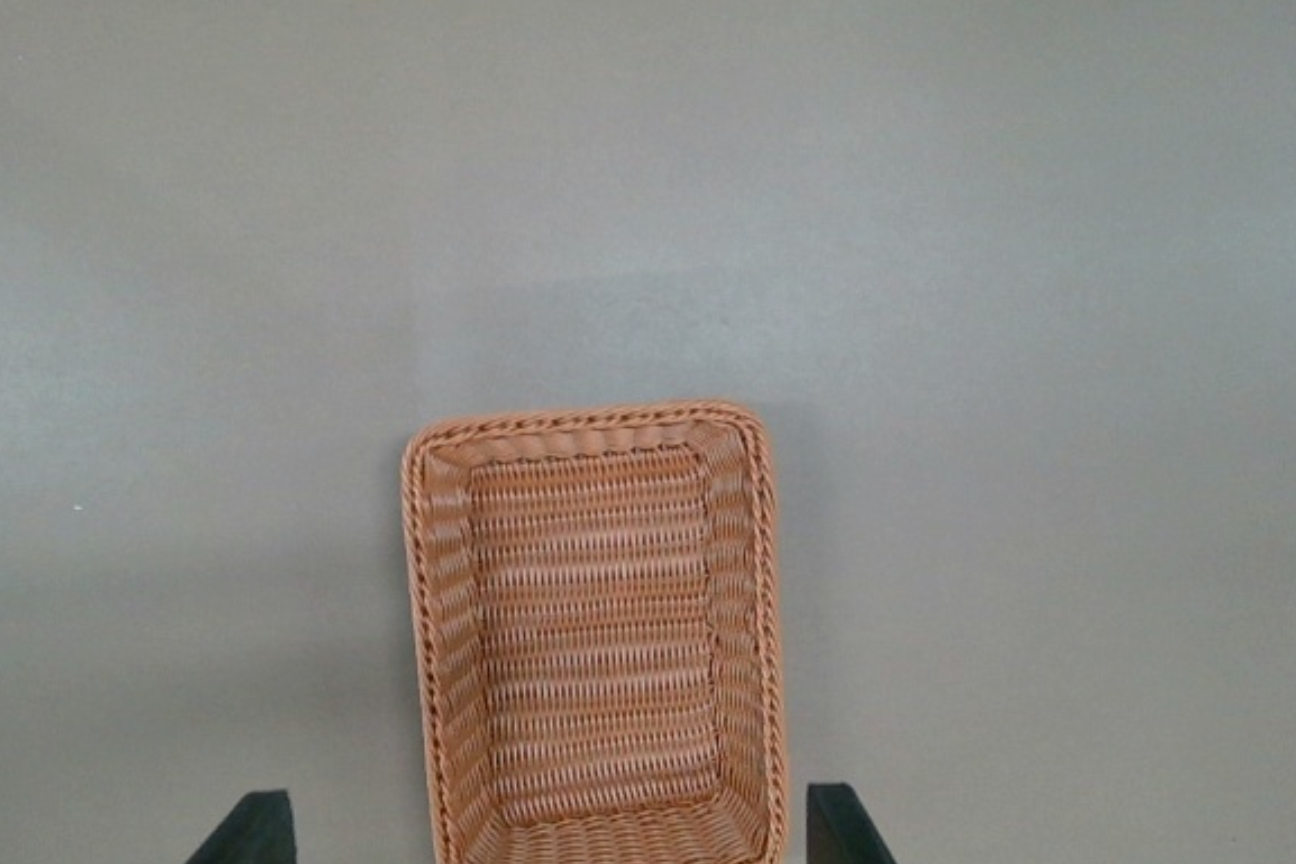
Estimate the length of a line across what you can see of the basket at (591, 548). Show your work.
Actual size ≈ 23.9 cm
Edges: (421, 669), (775, 639)
Size in the image = sqrt((775 - 421)^2 + (669 - 639)^2) = 355 px
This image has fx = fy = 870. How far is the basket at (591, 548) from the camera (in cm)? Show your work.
Depth = focal length * actual size / size in the image = 870 * 23.9 / 355 = 58.6 cm
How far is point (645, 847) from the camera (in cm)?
62.5
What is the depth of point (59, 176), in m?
0.601
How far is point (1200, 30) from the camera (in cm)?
61.7
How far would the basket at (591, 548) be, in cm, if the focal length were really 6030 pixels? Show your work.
Depth = focal length * actual size / size in the image = 6030 * 23.9 / 355 = 406.0 cm
